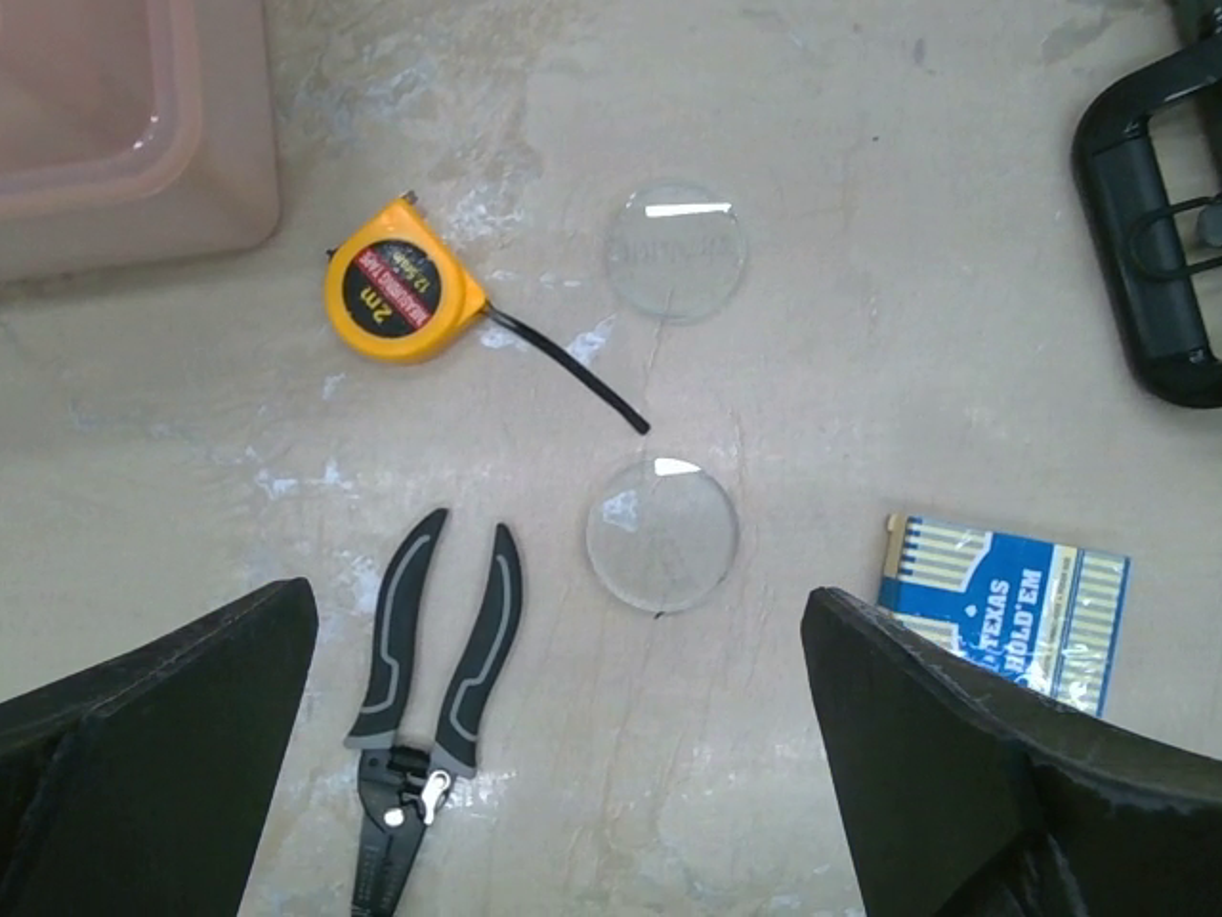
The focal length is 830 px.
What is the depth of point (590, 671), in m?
0.349
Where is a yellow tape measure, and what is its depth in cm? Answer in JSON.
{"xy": [405, 300], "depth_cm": 33.1}
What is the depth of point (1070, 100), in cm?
35.2
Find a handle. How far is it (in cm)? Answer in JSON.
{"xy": [489, 644], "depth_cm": 33.9}
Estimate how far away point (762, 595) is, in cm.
34.9
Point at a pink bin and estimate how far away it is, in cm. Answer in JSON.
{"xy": [23, 138], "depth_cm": 21.4}
